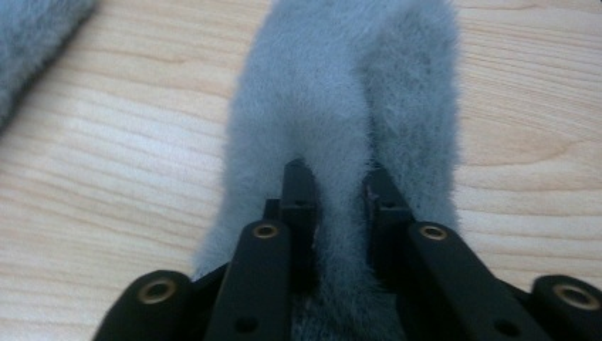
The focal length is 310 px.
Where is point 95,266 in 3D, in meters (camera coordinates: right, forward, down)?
(-0.071, 0.106, 0.033)

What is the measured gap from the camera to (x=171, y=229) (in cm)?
11.4

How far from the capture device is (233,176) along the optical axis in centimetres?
10.6

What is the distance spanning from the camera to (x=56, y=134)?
0.419 ft

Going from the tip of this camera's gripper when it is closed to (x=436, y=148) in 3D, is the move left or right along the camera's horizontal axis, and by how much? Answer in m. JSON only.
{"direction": "right", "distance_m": 0.040}

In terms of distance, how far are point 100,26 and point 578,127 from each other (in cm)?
24.2

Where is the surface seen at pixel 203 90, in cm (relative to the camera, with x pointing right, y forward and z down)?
(-4.4, 14.3, -3.8)

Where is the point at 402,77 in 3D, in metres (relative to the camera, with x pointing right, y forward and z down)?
(0.038, 0.115, -0.035)

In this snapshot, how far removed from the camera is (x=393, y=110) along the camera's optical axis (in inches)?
4.28

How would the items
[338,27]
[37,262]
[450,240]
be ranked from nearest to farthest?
[450,240] → [37,262] → [338,27]

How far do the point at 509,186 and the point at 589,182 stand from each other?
0.124 ft

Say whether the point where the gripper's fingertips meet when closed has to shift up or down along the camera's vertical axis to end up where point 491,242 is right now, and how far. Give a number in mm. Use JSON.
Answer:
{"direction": "down", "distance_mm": 19}

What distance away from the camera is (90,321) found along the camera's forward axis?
0.10 meters

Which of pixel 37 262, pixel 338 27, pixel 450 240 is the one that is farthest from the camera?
pixel 338 27

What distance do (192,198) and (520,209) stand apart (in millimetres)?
132

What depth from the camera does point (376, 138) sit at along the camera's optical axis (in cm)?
10.4

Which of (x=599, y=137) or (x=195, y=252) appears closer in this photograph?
(x=195, y=252)

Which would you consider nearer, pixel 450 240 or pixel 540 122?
pixel 450 240

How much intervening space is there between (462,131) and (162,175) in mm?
132

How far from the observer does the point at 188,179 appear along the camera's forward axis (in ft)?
0.40

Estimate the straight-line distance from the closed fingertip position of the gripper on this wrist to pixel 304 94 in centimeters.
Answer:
3.7

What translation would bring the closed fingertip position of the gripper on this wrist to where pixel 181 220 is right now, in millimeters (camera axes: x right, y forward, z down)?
(-53, 3, 10)

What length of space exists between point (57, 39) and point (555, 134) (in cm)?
23.4

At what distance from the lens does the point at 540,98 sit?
0.15 meters

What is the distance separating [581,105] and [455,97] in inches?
2.60

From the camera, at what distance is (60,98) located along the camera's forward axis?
0.14 m

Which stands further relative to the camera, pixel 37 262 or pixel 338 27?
pixel 338 27
